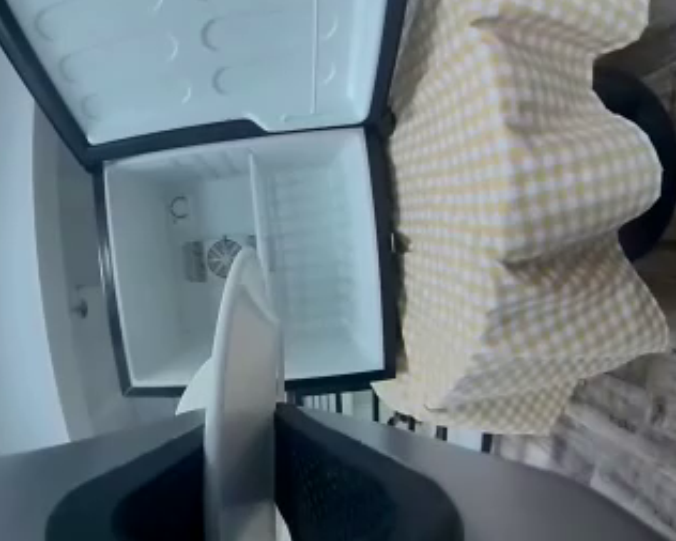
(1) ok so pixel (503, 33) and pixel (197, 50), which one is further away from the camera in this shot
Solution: pixel (197, 50)
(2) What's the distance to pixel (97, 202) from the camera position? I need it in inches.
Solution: 16.0 inches
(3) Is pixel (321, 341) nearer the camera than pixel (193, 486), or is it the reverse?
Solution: pixel (193, 486)
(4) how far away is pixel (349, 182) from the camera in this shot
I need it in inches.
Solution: 22.0 inches
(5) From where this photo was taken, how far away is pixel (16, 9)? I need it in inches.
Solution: 6.5 inches
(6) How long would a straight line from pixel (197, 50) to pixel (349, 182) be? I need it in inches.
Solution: 13.0 inches
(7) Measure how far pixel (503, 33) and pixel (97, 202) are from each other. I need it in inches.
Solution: 22.1 inches
